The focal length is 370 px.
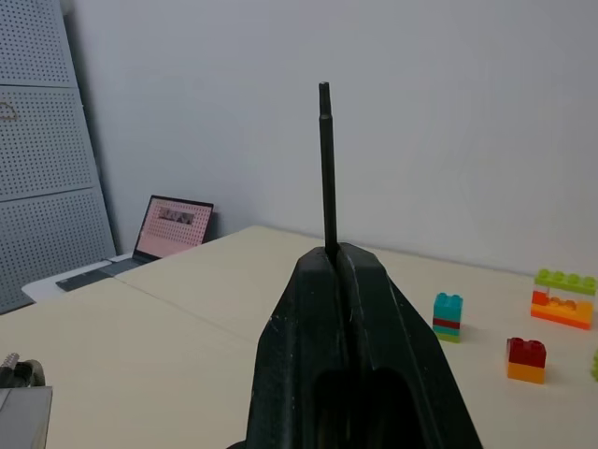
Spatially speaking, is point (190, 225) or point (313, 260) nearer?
point (313, 260)

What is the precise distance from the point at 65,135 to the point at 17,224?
314 millimetres

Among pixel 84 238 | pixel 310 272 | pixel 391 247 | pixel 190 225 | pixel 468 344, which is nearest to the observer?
pixel 310 272

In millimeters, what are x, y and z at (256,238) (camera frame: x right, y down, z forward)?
(-86, 25, 822)

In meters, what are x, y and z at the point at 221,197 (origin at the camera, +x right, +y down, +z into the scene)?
(-0.188, -0.075, 0.948)

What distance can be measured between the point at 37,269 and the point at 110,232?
0.252 metres

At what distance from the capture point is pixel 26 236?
110.9 cm

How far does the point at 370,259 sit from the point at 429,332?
0.070 feet

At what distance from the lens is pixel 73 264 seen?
1.218 meters

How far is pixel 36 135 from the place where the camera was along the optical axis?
1.107 meters

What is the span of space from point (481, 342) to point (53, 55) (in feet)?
4.479

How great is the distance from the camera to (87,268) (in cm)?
100.8

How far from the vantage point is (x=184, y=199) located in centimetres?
101.8

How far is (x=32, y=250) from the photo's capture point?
3.684ft

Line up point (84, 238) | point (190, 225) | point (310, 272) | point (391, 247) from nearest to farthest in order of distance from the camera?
1. point (310, 272)
2. point (391, 247)
3. point (190, 225)
4. point (84, 238)

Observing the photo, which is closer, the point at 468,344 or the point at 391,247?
the point at 468,344

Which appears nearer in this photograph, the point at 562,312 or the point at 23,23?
the point at 562,312

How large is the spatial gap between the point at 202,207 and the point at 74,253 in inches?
22.36

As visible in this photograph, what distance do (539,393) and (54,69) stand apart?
4.625 feet

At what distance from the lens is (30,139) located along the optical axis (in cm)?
109.5

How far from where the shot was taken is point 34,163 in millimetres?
1108

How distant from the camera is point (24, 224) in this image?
110.2 cm

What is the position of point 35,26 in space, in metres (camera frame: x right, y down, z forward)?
(-0.774, -0.597, 1.078)
